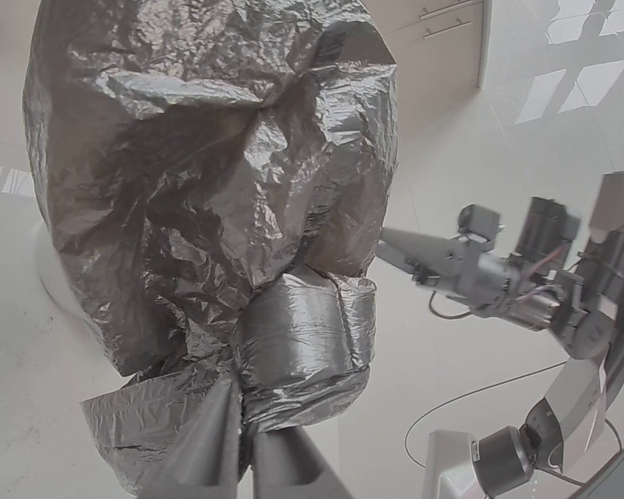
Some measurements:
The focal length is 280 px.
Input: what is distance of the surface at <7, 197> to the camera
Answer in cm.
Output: 20.2 centimetres
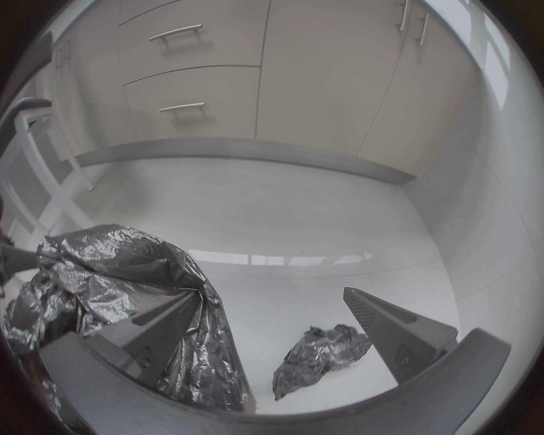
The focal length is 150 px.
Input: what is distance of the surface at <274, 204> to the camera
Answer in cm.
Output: 43.0 centimetres
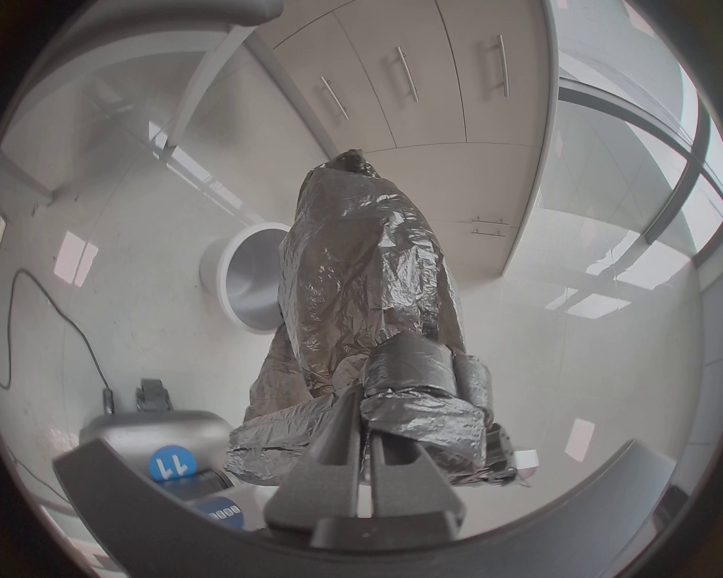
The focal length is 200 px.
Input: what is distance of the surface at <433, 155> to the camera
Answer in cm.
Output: 52.3 centimetres
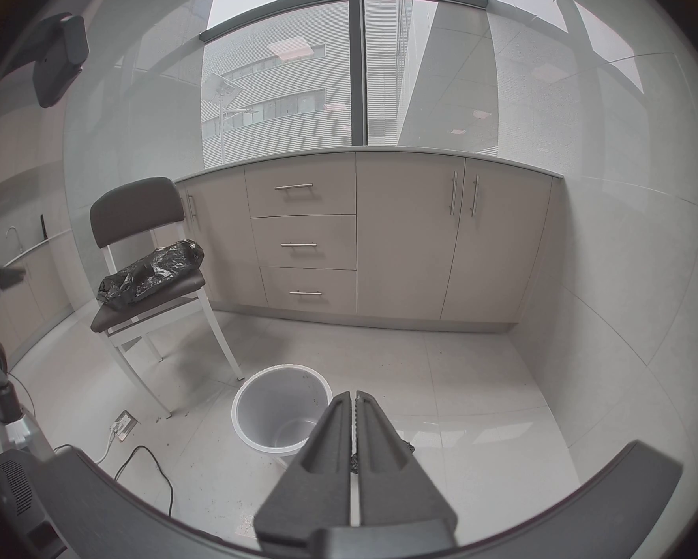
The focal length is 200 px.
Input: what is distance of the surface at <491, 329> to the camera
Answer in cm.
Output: 88.8 centimetres
